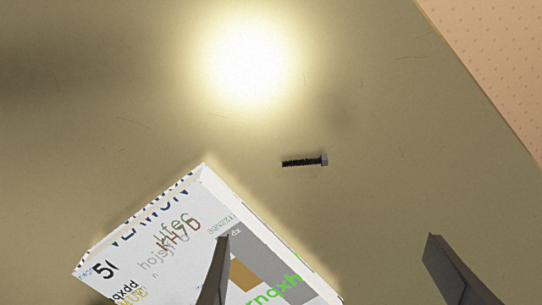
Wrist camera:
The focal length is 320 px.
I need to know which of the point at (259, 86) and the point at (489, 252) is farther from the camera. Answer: The point at (489, 252).
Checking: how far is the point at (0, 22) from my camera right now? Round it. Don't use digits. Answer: Seventeen centimetres.
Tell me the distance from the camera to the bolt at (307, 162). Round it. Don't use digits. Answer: Twenty centimetres.
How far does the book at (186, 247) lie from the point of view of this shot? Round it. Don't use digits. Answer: Twenty-one centimetres.
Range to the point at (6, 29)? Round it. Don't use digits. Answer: Seventeen centimetres.
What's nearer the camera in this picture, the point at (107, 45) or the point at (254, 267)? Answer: The point at (107, 45).
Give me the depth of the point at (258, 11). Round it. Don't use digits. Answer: Seventeen centimetres.
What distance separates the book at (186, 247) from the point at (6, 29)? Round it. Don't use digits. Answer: Sixteen centimetres.
